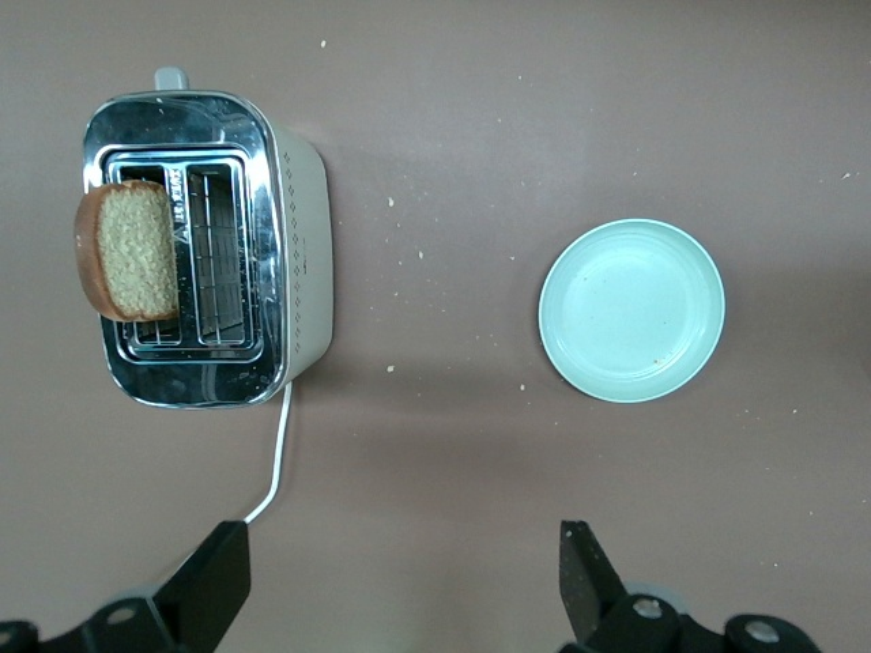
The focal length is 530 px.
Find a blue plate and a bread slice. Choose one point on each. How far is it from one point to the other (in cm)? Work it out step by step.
Blue plate: pixel (633, 298), depth ≈ 57.4 cm
Bread slice: pixel (125, 252), depth ≈ 38.0 cm
Offset across the image ≈ 43.9 cm
Depth offset = 57.4 − 38.0 = 19.4 cm
Total distance = √(offset across the image² + depth offset²) = √(43.9² + 19.4²) = 48.0 cm
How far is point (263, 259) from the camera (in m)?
0.403
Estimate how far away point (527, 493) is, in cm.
61.8
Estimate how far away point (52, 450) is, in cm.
62.8
